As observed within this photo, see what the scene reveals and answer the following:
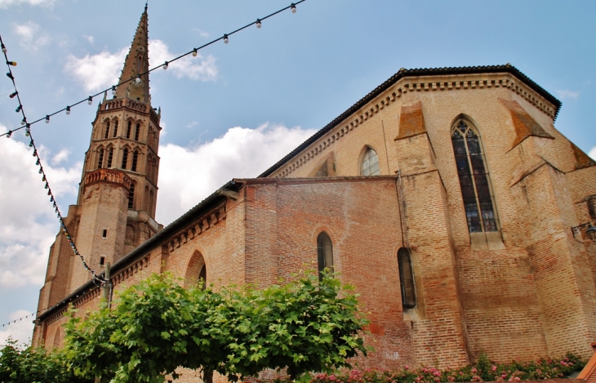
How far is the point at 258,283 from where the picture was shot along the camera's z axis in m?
11.8

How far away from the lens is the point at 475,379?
1213 centimetres

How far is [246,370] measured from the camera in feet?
29.6

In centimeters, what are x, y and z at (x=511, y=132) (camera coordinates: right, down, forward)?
(678, -187, 1705)

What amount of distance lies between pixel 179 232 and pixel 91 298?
8.54 metres

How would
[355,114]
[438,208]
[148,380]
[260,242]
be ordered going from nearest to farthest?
[148,380] → [260,242] → [438,208] → [355,114]

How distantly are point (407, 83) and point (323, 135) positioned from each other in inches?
167

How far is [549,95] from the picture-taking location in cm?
1931

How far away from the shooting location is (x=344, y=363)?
29.8 ft

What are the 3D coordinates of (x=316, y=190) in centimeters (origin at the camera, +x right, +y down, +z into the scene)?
(49, -2, 1434)

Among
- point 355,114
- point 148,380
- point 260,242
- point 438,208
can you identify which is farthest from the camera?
point 355,114

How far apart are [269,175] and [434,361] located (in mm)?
12014

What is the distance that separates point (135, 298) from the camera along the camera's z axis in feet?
29.0

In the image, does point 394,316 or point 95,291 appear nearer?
point 394,316

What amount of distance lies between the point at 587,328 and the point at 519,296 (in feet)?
6.22

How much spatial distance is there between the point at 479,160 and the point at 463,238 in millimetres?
2942

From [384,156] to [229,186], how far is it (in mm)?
6386

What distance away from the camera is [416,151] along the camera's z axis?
15891 millimetres

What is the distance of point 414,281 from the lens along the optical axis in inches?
577

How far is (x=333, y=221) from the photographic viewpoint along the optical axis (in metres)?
14.2

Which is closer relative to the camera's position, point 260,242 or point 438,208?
point 260,242

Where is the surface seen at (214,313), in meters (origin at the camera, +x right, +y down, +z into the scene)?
(-1.46, 2.13, 9.36)

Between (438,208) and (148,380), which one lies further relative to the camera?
(438,208)
